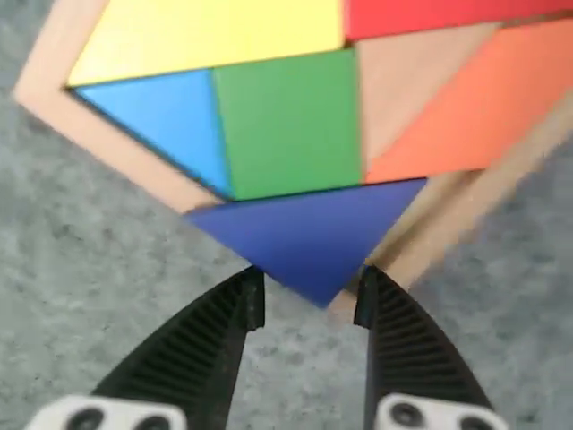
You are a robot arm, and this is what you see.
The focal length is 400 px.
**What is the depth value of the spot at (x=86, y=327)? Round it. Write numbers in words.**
Fourteen centimetres

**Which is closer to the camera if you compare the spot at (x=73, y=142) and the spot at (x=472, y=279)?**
The spot at (x=73, y=142)

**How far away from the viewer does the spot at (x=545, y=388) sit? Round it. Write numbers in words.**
Sixteen centimetres

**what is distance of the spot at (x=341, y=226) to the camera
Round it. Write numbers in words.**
Eleven centimetres

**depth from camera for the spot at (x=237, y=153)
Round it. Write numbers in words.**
Eleven centimetres

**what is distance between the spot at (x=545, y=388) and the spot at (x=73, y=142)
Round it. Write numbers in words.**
Nineteen centimetres

